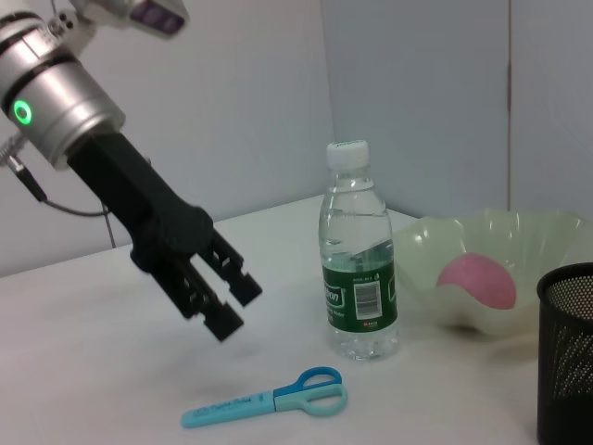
Question: Pick the farther one: point (194, 219) or point (439, 282).
Answer: Point (439, 282)

Question: Pick the farther one: point (570, 247) or point (208, 101).
Answer: Point (208, 101)

Question: I want to know how far point (63, 193) is from the camera. Give it in inches.
Answer: About 31.3 in

Question: Estimate depth: point (383, 65). Give it in inches.
Answer: About 31.0 in

Question: I'd like the distance from the camera to point (435, 202). Give it in inches.
Answer: About 30.1 in

Question: How far is point (208, 101) to point (435, 202), in inches?
Answer: About 14.6 in

Question: What's the distance between point (63, 193) and point (194, 219), in inches?
Answer: About 18.9 in

Question: Distance between point (570, 247) and point (439, 282) please
Give it in inches.
Answer: About 5.6 in

